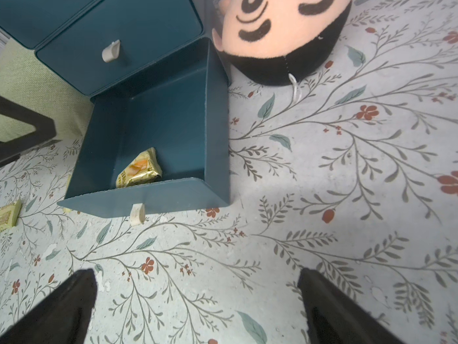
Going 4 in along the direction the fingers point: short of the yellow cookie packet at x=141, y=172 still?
yes
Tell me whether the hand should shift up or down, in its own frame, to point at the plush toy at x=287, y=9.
up
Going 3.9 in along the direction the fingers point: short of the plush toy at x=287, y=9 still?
yes
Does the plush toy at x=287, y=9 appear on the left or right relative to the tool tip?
right
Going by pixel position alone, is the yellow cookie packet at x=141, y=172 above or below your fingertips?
above
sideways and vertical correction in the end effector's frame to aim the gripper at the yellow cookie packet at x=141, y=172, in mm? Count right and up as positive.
-67, -42
